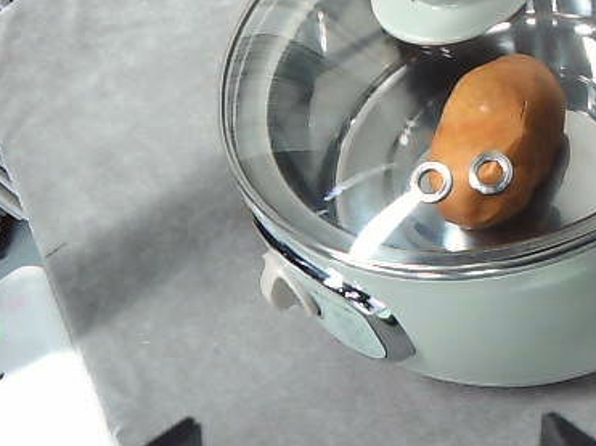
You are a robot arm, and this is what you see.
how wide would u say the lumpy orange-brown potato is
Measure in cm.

5.9

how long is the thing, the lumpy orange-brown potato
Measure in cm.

8.8

